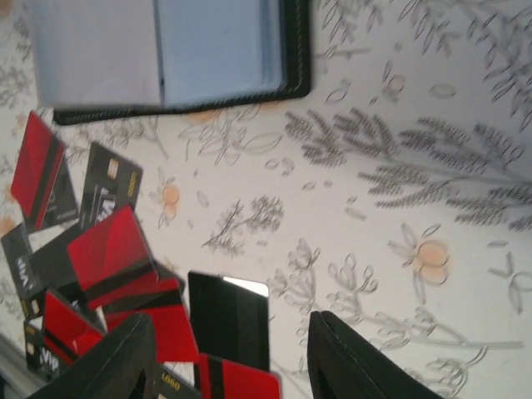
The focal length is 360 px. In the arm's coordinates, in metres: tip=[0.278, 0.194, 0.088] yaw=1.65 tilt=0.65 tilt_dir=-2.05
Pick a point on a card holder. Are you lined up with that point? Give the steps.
Card holder: at (294, 89)
Spot straight below the gripper: (335, 259)
Gap right in the image ≈ -0.017 m
Gap up in the image ≈ 0.076 m
Image right, in the arm's axes = (cos(yaw), sin(yaw)) = (cos(1.65), sin(1.65)) = (-0.079, 0.997)
Image up, in the arm's axes = (-sin(yaw), cos(yaw)) = (-0.997, -0.079)
Move = gap right * image right + gap up * image up = -0.017 * (-0.079, 0.997) + 0.076 * (-0.997, -0.079) = (-0.074, -0.023) m
Goal = tip + move = (0.278, 0.194) + (-0.074, -0.023) = (0.204, 0.171) m
Distance to move = sqrt((-0.074)^2 + (-0.023)^2) = 0.077 m
Lined up (within 0.02 m)? 0.077 >= 0.02, so no
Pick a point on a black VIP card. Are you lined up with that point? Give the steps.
Black VIP card: at (113, 174)
Spot straight below the gripper: (335, 259)
Gap right in the image ≈ -0.150 m
Gap up in the image ≈ 0.037 m
Image right, in the arm's axes = (cos(yaw), sin(yaw)) = (cos(1.65), sin(1.65)) = (-0.079, 0.997)
Image up, in the arm's axes = (-sin(yaw), cos(yaw)) = (-0.997, -0.079)
Move = gap right * image right + gap up * image up = -0.150 * (-0.079, 0.997) + 0.037 * (-0.997, -0.079) = (-0.025, -0.152) m
Goal = tip + move = (0.278, 0.194) + (-0.025, -0.152) = (0.253, 0.042) m
Distance to move = sqrt((-0.025)^2 + (-0.152)^2) = 0.154 m
Lined up (within 0.02 m)? 0.154 >= 0.02, so no
